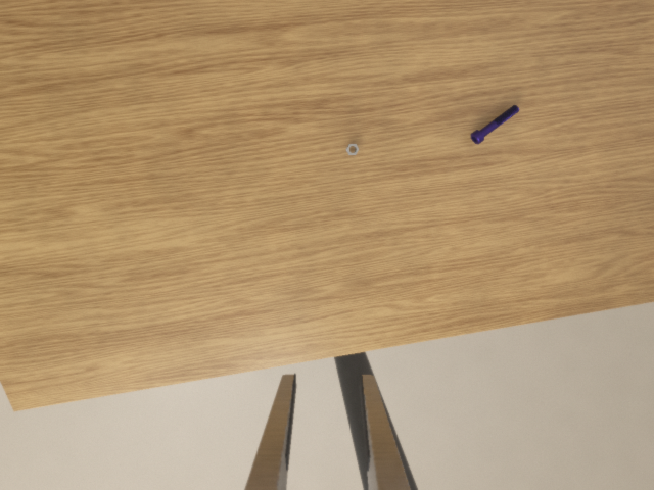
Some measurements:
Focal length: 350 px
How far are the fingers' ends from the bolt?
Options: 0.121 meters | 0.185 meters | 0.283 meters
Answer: 0.283 meters
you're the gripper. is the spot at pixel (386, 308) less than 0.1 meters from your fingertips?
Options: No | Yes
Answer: No
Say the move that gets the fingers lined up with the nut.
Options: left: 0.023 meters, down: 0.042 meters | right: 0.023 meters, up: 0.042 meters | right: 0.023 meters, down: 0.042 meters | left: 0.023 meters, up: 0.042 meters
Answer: right: 0.023 meters, up: 0.042 meters
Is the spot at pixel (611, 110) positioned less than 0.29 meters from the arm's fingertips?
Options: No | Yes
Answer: No
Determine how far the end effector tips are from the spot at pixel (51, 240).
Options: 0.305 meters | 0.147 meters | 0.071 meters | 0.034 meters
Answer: 0.305 meters
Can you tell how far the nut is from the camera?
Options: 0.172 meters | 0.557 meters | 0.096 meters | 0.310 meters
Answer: 0.310 meters
